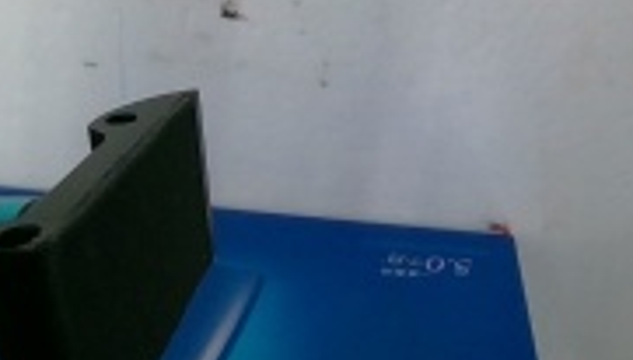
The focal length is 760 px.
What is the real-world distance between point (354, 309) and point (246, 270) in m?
0.04

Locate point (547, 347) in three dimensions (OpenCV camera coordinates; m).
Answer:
(0.102, 0.074, 0.330)

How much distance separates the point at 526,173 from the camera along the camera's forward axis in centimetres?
29.7

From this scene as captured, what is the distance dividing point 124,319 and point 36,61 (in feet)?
0.80

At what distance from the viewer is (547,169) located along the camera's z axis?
29.5 cm

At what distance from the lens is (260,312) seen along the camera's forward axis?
0.26 metres

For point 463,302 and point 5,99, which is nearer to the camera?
point 463,302

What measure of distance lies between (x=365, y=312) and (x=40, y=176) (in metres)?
0.15

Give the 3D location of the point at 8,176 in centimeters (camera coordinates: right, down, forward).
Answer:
(-12.2, -0.2, 32.8)

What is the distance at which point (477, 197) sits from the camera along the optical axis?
0.30 metres

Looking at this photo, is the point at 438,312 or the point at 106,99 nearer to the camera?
the point at 438,312

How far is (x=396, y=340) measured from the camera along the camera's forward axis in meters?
0.24

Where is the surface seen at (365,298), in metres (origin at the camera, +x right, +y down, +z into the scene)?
(0.018, 0.040, 0.263)

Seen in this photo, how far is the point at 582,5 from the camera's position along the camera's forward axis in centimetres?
26.6

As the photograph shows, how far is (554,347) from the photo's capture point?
33.0cm

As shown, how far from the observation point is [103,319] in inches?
3.21

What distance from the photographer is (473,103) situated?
0.29m

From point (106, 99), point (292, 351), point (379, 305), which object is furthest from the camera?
point (106, 99)

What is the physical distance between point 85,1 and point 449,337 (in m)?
0.18

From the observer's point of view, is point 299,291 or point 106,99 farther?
point 106,99

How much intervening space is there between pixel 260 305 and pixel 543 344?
0.464 feet

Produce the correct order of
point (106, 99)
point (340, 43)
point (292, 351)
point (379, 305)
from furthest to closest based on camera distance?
point (106, 99)
point (340, 43)
point (379, 305)
point (292, 351)

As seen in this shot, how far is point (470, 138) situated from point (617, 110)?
0.06 m
